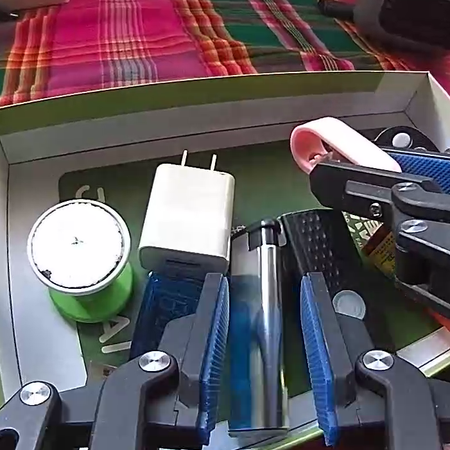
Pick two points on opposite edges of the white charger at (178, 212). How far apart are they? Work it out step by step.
Physical span: about 3.2 cm
Endpoints: (146, 210), (232, 217)
Apparent span = sqrt((232 - 146)^2 + (217 - 210)^2) = 86 px
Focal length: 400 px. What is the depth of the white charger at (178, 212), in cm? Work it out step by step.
Distance = focal length * physical span / apparent span = 400 * 3.2 / 86 = 14.9 cm
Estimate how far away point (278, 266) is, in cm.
13.2
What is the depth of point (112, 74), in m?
0.217
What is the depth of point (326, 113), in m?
0.217
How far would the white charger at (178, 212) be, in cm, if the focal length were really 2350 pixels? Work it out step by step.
Distance = focal length * physical span / apparent span = 2350 * 3.2 / 86 = 87.4 cm
